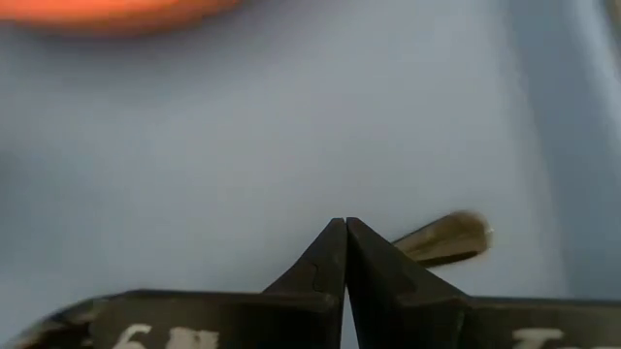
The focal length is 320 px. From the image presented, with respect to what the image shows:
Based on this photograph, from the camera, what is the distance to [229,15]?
0.15 meters

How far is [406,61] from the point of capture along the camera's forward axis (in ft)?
0.45

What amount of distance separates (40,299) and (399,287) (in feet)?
0.44

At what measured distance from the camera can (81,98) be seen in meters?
0.14

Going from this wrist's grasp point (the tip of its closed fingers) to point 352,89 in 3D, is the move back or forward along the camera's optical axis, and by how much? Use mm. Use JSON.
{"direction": "forward", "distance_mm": 26}

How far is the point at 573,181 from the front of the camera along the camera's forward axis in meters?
0.11

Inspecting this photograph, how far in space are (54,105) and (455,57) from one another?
17.6 cm

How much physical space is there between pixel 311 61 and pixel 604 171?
0.375 feet

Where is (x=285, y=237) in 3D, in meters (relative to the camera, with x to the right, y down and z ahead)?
(-0.011, 0.023, 0.121)

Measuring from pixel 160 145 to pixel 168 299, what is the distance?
0.11m

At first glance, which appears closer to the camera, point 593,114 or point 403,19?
point 593,114

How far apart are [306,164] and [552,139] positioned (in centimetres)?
9.4

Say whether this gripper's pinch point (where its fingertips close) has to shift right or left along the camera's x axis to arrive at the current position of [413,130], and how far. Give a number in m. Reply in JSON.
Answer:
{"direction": "right", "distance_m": 0.032}

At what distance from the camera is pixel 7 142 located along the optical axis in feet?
0.43

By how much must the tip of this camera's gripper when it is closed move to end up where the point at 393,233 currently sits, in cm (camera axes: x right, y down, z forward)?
(2.1, 0.2, 1.2)

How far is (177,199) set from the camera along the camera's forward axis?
126mm

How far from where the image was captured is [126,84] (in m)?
0.14

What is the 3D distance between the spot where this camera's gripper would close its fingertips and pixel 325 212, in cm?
1.6

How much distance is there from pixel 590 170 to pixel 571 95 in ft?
0.09

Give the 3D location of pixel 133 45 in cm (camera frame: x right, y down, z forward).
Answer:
(-8.3, -6.1, 14.3)

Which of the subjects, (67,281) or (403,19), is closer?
(67,281)

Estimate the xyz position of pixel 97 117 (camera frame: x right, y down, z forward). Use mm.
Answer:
(-93, -26, 134)

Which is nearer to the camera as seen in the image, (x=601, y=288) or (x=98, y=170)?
(x=601, y=288)

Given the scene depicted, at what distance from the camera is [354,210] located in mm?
124

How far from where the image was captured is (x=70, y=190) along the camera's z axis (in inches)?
4.97
